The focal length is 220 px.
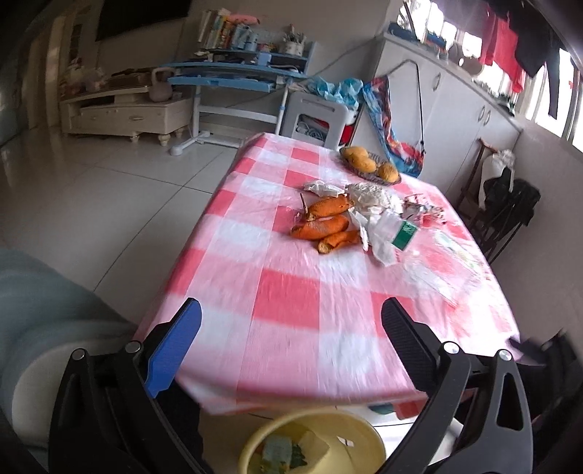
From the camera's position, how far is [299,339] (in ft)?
0.53

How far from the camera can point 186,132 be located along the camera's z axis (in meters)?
1.40

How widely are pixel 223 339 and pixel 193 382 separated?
41 millimetres

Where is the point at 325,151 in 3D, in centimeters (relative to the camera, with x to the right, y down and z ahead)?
(8.1, -19.4, 47.6)

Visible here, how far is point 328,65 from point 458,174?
112.3cm

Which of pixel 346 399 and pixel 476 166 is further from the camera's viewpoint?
pixel 476 166

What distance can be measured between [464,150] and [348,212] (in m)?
1.42

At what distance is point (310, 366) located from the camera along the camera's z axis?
0.15 m

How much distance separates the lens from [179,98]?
1152mm

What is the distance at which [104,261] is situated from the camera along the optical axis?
1.927 ft

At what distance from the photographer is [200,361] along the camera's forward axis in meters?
0.13

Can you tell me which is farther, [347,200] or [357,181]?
[357,181]

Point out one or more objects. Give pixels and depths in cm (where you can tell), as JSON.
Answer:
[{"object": "pink checked tablecloth", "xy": [292, 292], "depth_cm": 19.5}, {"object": "green-and-white packet", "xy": [405, 235], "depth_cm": 24.1}, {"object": "yellow bin", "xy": [350, 436]}]

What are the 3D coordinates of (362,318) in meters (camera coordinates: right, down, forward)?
(0.066, 0.075, 0.189)

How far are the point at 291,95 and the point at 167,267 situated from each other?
1081mm

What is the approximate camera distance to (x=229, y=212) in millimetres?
251

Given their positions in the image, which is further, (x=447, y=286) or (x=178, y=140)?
(x=178, y=140)

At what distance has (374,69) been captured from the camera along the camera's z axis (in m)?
0.92
